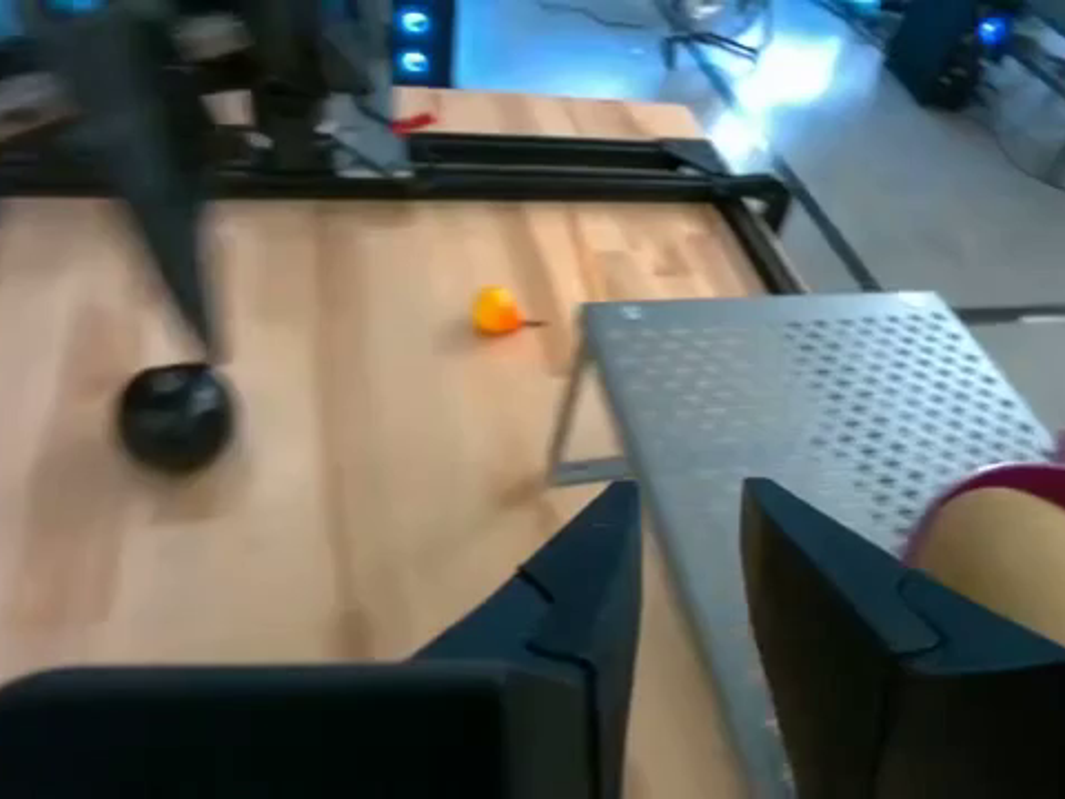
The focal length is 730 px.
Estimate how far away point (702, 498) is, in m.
0.28
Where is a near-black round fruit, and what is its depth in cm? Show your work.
Location: (176, 400)
Endpoints: (175, 365), (175, 471)
Size in the image = 471 - 365 = 106 px
Physical size ≈ 5.5 cm
Depth = focal length × physical size / size in the image = 730 × 5.5 / 106 = 37.9 cm
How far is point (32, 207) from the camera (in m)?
0.49
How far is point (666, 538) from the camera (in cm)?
27.1
